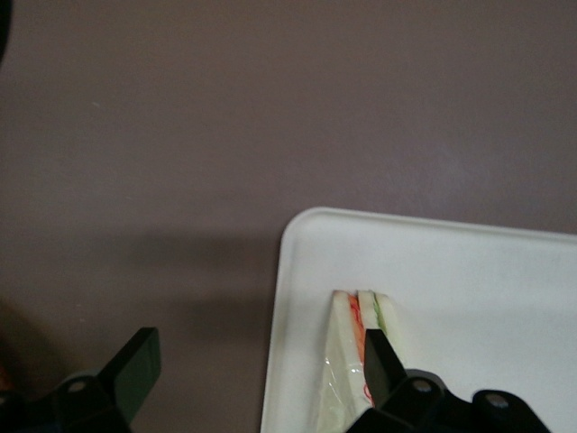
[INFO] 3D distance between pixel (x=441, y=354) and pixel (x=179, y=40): 0.357 metres
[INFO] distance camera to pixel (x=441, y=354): 0.298 metres
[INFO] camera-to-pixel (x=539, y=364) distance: 0.293 metres
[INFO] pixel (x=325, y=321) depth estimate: 0.303 metres
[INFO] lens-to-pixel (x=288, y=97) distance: 0.303 metres
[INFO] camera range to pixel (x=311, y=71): 0.302 metres
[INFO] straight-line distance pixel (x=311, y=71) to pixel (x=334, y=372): 0.252 metres
